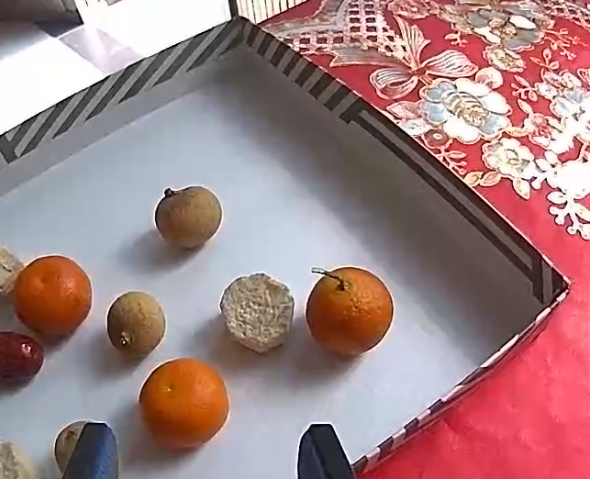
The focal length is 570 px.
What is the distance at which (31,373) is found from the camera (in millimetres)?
209

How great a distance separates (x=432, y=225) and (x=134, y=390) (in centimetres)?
14.5

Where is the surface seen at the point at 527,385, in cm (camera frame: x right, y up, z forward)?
(9.5, -5.6, 20.9)

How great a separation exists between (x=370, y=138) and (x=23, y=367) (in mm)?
184

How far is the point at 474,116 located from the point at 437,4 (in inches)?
4.69

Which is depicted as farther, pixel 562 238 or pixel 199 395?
pixel 562 238

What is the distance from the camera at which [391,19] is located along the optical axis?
0.352m

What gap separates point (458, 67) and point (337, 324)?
0.661 feet

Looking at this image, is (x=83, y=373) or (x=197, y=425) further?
(x=83, y=373)

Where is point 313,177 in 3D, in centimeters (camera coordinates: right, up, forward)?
(0.9, 3.0, 27.3)

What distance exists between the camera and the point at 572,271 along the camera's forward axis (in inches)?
9.41

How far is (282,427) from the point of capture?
0.202m

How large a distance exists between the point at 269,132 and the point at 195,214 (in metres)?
0.078

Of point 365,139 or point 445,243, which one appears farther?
point 365,139

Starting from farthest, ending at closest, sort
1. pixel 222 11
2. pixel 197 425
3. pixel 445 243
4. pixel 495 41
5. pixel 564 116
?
pixel 222 11 > pixel 495 41 > pixel 564 116 > pixel 445 243 > pixel 197 425

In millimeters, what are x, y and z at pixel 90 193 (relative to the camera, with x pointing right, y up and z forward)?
(-103, 25, 275)

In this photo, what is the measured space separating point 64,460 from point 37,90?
167.4 cm

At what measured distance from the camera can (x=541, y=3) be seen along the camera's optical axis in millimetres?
373

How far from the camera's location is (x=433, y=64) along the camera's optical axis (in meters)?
0.323

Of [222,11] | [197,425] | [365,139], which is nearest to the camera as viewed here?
[197,425]

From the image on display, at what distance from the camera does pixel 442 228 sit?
0.796ft

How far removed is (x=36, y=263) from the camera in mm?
217

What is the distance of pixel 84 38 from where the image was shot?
1785mm
